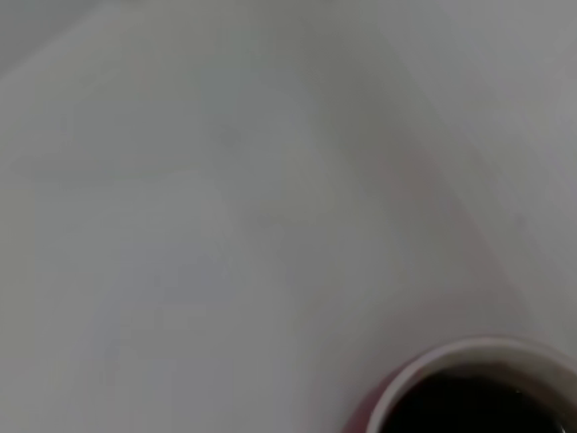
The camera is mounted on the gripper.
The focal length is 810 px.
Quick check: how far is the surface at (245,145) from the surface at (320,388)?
108 millimetres
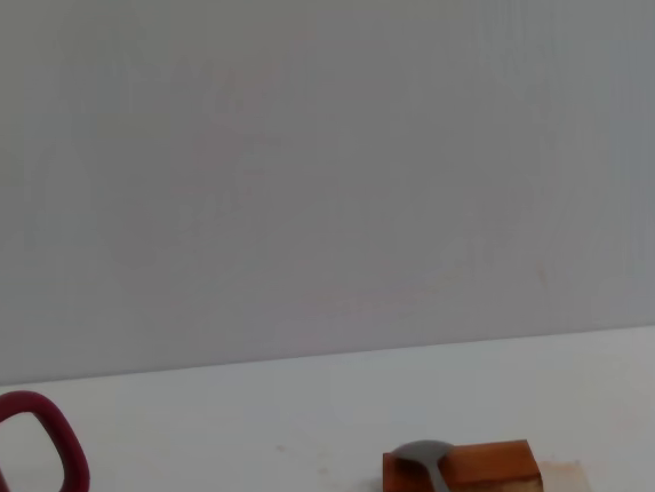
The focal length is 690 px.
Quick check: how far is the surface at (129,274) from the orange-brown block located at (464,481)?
276 millimetres
